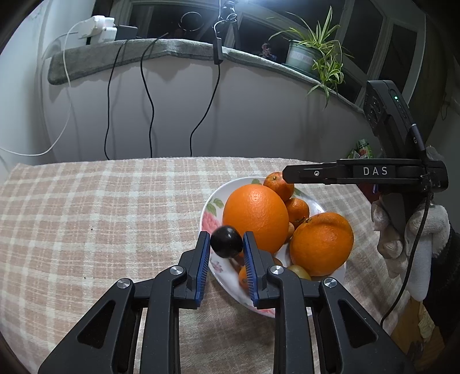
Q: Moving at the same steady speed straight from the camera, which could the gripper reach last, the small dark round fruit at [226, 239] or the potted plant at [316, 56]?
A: the potted plant
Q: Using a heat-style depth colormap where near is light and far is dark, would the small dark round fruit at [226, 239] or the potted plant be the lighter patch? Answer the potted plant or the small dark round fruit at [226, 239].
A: the small dark round fruit
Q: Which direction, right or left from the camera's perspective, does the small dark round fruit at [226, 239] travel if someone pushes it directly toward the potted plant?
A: right
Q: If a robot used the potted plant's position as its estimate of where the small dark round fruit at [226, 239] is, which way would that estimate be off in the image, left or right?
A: right
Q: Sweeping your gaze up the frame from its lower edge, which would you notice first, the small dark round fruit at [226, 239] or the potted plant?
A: the small dark round fruit
